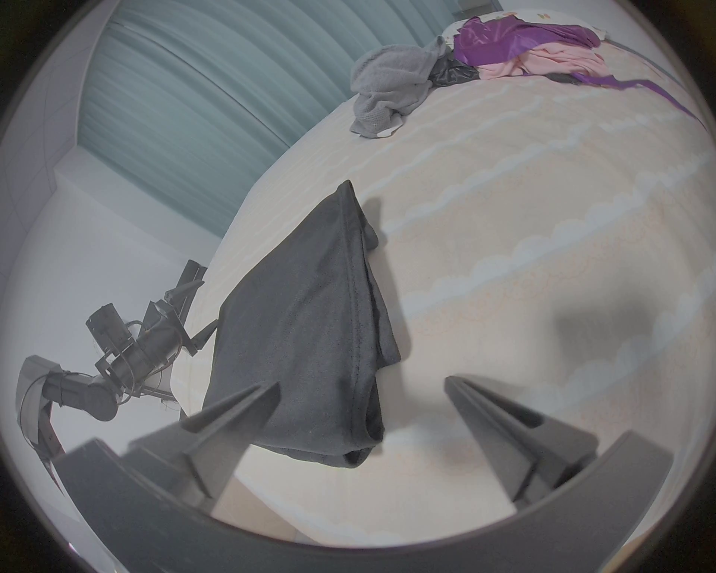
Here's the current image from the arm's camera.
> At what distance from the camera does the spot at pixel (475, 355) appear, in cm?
Somewhere near 9.0 cm.
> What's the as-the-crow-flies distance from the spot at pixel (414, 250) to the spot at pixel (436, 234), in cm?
2.1 cm
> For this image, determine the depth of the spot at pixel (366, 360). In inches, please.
About 4.3 in from the camera.
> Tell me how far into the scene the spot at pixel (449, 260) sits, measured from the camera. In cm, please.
The camera is 12.1 cm from the spot at pixel (449, 260).
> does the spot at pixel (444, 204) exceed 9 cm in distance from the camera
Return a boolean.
true
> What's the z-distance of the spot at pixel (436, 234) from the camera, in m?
It's about 0.135 m away.
